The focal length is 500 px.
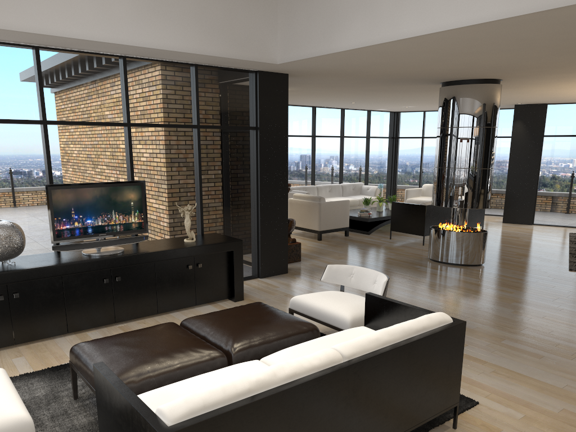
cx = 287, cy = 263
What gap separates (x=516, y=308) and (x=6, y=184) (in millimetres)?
5594

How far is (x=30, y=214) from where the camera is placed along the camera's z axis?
5056 mm

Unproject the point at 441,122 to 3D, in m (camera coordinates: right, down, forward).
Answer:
(2.33, -2.13, 7.51)

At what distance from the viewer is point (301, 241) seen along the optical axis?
31.7ft

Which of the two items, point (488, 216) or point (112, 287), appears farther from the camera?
point (488, 216)

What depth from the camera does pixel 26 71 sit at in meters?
4.80

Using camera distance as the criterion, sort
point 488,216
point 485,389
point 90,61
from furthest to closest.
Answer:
point 488,216 > point 90,61 > point 485,389

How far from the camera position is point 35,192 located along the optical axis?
5044mm

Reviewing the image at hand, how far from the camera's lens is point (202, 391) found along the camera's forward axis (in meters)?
2.11

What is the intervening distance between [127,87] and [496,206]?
10671 mm

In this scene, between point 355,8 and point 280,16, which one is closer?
point 355,8

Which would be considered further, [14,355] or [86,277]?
[86,277]

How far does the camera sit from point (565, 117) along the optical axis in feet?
36.1

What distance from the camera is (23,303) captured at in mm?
4518

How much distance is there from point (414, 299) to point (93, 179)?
3.93 meters

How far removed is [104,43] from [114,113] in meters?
0.87

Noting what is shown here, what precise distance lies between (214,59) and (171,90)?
0.64 meters

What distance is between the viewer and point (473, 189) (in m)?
7.38

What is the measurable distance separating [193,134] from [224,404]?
4.56 meters

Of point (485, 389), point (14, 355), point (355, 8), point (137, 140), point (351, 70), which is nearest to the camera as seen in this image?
point (485, 389)

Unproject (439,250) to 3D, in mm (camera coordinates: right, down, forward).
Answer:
(2386, -205, 7846)

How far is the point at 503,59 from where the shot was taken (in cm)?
548

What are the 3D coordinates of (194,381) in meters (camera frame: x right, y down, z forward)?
(-0.53, 0.67, 2.81)
